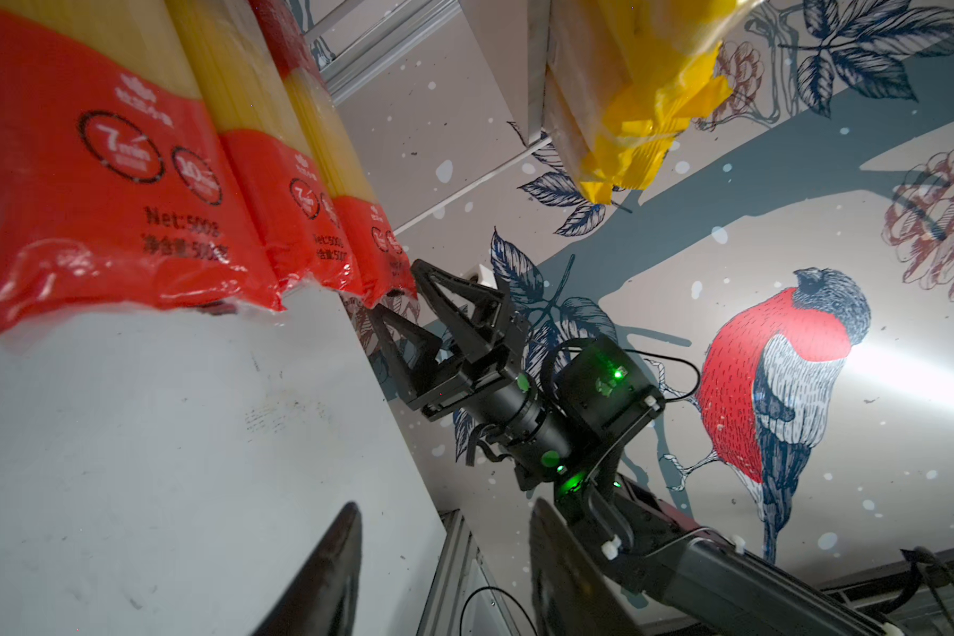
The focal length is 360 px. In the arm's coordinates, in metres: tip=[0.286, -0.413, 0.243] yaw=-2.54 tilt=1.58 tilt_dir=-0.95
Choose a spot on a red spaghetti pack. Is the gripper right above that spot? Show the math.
Red spaghetti pack: at (384, 267)
Going straight down, the gripper lands: below the picture
Offset right in the picture ≈ -0.021 m
Offset up in the picture ≈ 0.188 m
Picture right, in the arm's axes = (cos(yaw), sin(yaw)) = (cos(-2.54), sin(-2.54)) = (-0.824, -0.566)
Picture up, in the arm's axes = (-sin(yaw), cos(yaw)) = (0.566, -0.824)
Move = offset right · picture right + offset up · picture up = -0.021 · (-0.824, -0.566) + 0.188 · (0.566, -0.824) = (0.124, -0.143) m
New position = tip + move = (0.286, -0.413) + (0.124, -0.143) = (0.410, -0.556) m
Distance to move = √(0.124² + (-0.143)²) = 0.189 m
Lined up (within 0.02 m)? 0.189 ≥ 0.02, so no
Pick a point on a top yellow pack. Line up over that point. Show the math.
Top yellow pack: at (632, 50)
Going straight down, the gripper lands: below the picture
Offset right in the picture ≈ -0.061 m
Offset up in the picture ≈ 0.067 m
Picture right, in the arm's axes = (cos(yaw), sin(yaw)) = (cos(-2.54), sin(-2.54)) = (-0.824, -0.566)
Picture up, in the arm's axes = (-sin(yaw), cos(yaw)) = (0.566, -0.824)
Move = offset right · picture right + offset up · picture up = -0.061 · (-0.824, -0.566) + 0.067 · (0.566, -0.824) = (0.088, -0.021) m
New position = tip + move = (0.286, -0.413) + (0.088, -0.021) = (0.374, -0.434) m
Distance to move = √(0.088² + (-0.021)²) = 0.090 m
Already lined up (within 0.02 m)? 0.090 ≥ 0.02, so no
